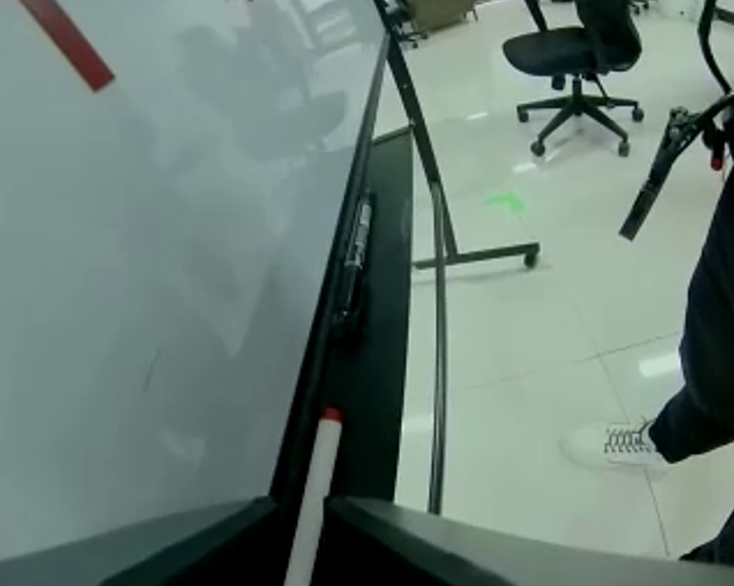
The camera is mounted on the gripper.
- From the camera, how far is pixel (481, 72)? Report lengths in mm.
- It's about 2536 mm away.
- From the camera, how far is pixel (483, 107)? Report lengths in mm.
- It's about 2166 mm away.
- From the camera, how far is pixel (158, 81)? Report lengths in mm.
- It's about 97 mm away.
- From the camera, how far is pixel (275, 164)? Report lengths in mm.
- It's about 165 mm away.
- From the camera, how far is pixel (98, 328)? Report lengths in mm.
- It's about 69 mm away.
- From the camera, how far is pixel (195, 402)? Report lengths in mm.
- It's about 94 mm away.
